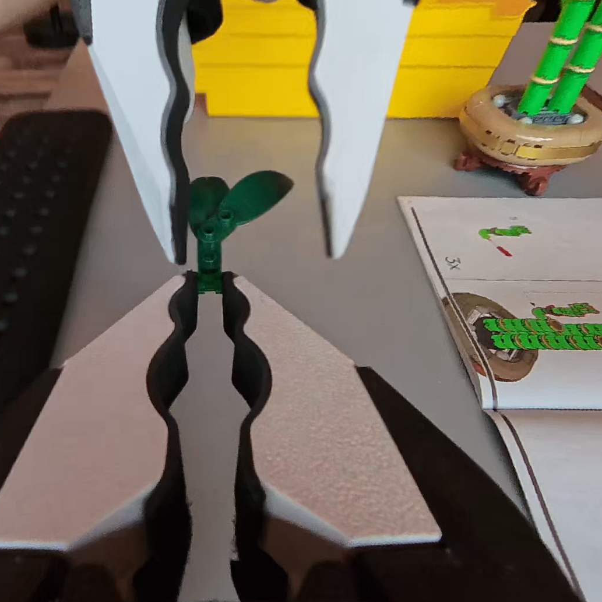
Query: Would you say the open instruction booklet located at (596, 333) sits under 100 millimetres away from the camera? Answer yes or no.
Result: no
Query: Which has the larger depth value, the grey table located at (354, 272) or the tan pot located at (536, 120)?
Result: the tan pot
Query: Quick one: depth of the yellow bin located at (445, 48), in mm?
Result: 457 millimetres
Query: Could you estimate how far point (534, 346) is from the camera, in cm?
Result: 29.5 centimetres
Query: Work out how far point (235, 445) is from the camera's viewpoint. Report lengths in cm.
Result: 23.0 centimetres
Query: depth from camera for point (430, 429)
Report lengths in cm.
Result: 8.6 centimetres
